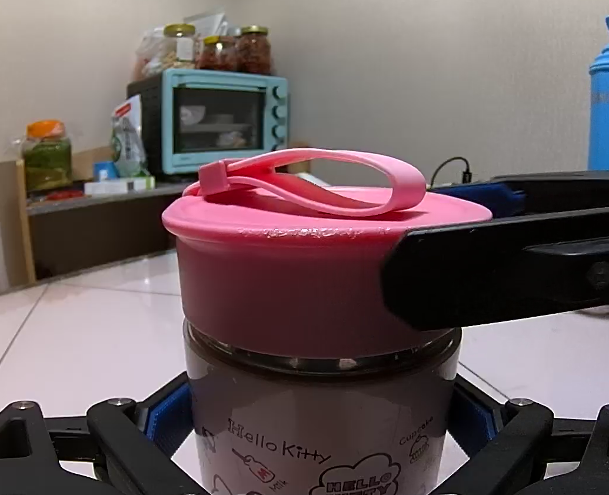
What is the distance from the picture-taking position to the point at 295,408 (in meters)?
0.088

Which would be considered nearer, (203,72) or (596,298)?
(596,298)

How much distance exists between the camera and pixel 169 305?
0.431 meters

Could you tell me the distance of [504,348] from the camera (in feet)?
1.088

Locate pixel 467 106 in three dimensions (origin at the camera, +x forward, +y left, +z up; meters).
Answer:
(1.010, -0.402, 0.356)

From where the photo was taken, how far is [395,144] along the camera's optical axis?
1166mm

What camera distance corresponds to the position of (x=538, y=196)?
0.157 metres

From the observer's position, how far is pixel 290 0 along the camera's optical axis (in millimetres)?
1304

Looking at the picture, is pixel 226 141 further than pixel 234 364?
Yes

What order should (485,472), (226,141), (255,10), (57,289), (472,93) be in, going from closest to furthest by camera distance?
1. (485,472)
2. (57,289)
3. (472,93)
4. (226,141)
5. (255,10)

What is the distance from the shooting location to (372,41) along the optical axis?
3.761 feet

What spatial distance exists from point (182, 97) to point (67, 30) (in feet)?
1.505

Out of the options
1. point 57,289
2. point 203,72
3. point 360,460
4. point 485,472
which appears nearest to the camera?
point 485,472

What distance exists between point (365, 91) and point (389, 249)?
3.965ft

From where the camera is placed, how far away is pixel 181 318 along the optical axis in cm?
39.9

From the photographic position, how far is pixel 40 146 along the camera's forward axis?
966 mm

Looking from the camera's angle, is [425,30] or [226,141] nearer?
[425,30]

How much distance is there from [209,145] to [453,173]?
0.678 m

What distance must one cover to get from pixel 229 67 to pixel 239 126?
0.606ft

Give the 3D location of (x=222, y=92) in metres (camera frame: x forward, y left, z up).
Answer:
(1.204, 0.238, 0.446)

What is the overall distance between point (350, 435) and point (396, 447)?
13 mm

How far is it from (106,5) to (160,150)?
0.568m

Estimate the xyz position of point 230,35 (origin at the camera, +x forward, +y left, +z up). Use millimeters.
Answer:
(1266, 236, 668)
